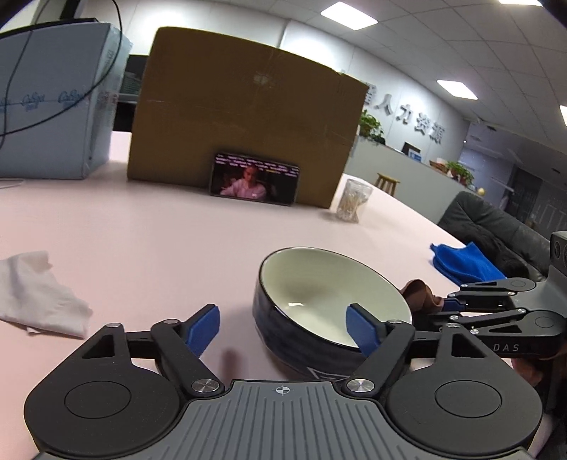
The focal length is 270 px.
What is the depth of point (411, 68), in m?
3.483
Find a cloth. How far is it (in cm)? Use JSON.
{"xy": [463, 265], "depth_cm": 43.7}
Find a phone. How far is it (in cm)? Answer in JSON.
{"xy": [239, 176], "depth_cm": 44.5}
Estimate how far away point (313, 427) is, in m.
0.047
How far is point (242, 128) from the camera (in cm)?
42.6
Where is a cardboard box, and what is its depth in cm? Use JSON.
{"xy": [215, 93], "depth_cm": 38.1}
